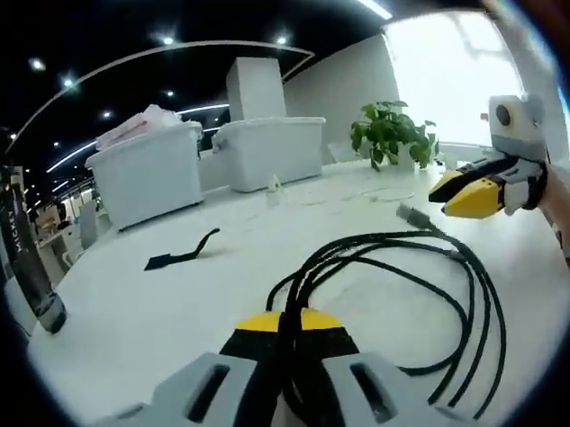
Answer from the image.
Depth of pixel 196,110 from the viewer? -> 4.099m.
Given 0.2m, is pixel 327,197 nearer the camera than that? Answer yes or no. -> No.
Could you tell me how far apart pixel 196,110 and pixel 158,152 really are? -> 4.851m.
